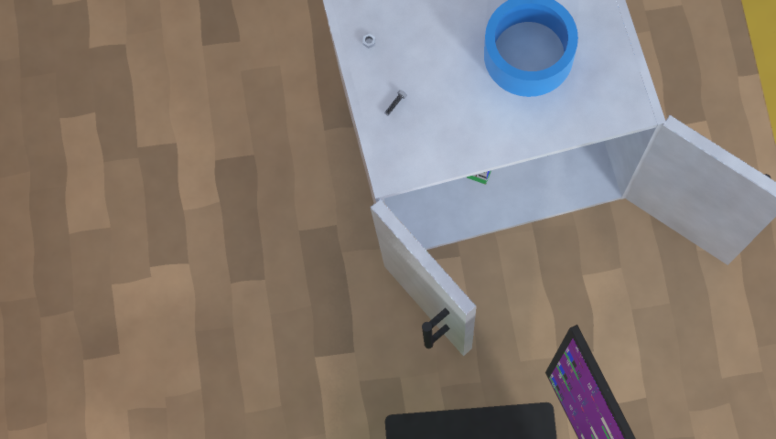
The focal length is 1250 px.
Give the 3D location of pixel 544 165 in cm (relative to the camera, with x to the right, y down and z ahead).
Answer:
(20.2, -6.9, 160.5)

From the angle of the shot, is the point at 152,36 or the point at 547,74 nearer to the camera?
the point at 547,74

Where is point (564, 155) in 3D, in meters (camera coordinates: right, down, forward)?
(0.227, -0.082, 1.607)

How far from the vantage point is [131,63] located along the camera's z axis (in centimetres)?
167.9

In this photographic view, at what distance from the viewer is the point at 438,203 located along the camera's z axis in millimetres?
1600

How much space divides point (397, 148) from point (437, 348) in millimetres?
341

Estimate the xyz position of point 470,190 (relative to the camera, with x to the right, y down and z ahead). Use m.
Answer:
(0.106, -0.037, 1.602)

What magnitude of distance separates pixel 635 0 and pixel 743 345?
477 millimetres

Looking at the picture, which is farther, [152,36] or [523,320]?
[152,36]

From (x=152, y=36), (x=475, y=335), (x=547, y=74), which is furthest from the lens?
(x=152, y=36)

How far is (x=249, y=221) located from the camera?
1616 mm

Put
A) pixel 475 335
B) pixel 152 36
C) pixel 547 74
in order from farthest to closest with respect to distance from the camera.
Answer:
pixel 152 36 → pixel 475 335 → pixel 547 74

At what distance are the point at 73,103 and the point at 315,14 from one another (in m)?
0.34

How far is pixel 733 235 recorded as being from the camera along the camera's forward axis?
1464 mm

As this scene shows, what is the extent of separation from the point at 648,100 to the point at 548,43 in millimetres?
123

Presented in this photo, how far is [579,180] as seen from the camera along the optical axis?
5.243ft

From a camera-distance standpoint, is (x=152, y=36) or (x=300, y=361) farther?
(x=152, y=36)

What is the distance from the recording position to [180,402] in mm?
1561

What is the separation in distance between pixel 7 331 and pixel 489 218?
2.072 ft

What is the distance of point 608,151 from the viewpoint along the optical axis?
1595 mm

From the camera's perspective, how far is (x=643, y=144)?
1.40m

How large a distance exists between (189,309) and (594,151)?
0.56 m

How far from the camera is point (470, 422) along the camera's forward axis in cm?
153.7
